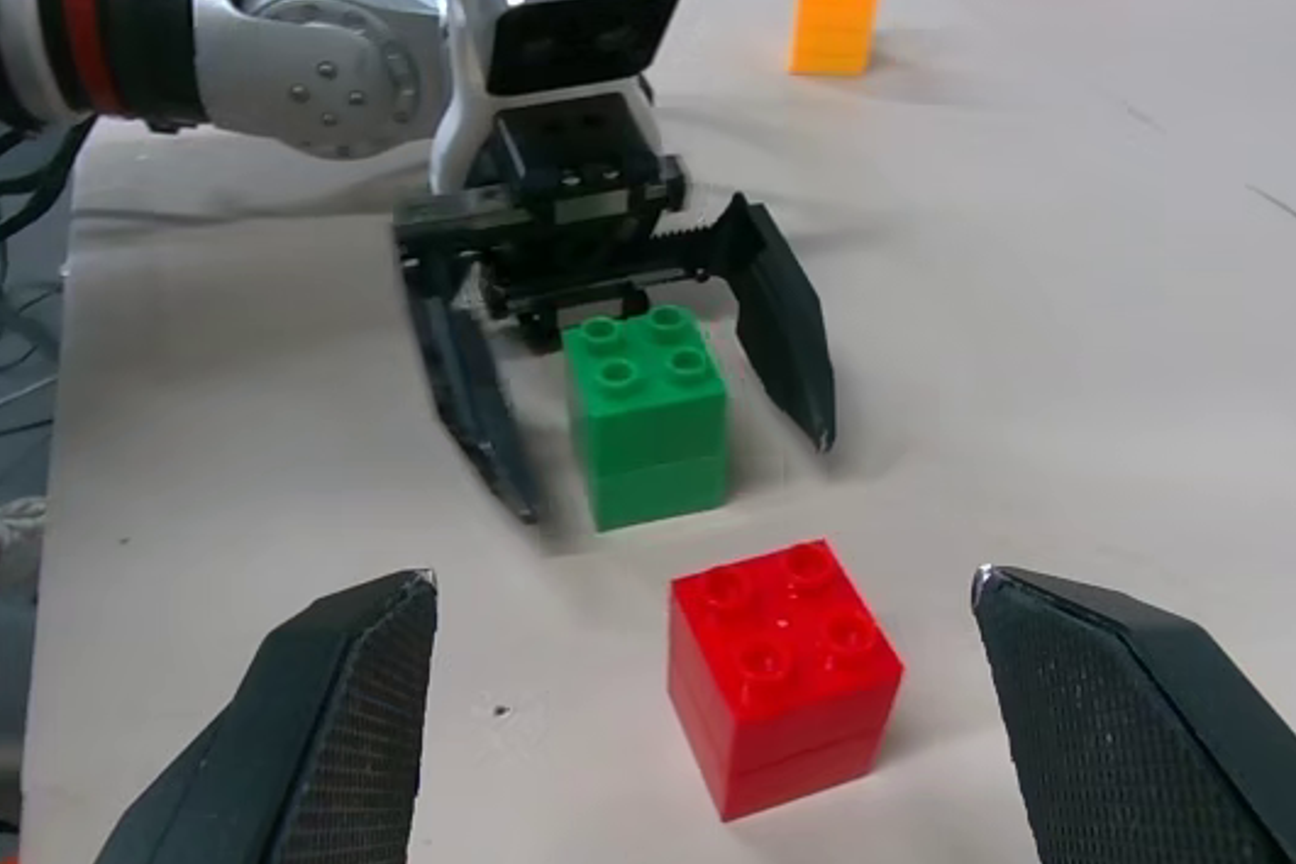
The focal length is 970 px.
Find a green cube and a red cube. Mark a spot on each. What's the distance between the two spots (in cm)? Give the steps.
Green cube: pixel (645, 386), depth ~ 20.5 cm
Red cube: pixel (787, 672), depth ~ 15.2 cm
Gap in the image plane ~ 5.5 cm
Depth gap = 20.5 - 15.2 = 5.3 cm
Distance = sqrt(gap in the image plane**2 + depth gap**2) = sqrt(5.5**2 + 5.3**2) = 7.6 cm
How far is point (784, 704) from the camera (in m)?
0.152
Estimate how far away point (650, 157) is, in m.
0.234
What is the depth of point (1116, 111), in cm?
35.4
